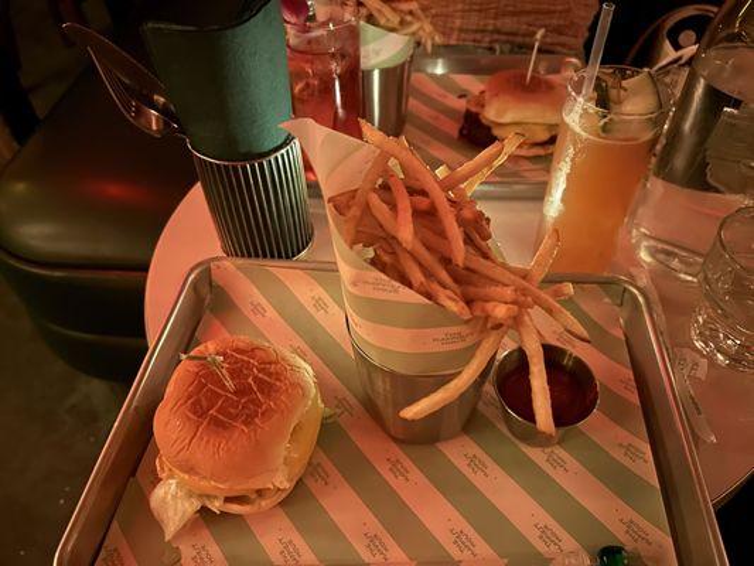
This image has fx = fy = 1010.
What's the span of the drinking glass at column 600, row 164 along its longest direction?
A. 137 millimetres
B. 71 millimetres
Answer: A
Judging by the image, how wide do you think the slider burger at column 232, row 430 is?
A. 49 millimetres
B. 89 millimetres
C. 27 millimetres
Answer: B
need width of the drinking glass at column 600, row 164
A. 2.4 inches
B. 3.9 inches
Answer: A
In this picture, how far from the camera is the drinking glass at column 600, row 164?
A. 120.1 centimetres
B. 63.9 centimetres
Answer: B
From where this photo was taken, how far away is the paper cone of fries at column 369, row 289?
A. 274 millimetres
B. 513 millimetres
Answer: B
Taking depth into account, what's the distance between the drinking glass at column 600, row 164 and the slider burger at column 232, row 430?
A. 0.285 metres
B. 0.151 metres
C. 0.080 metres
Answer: A
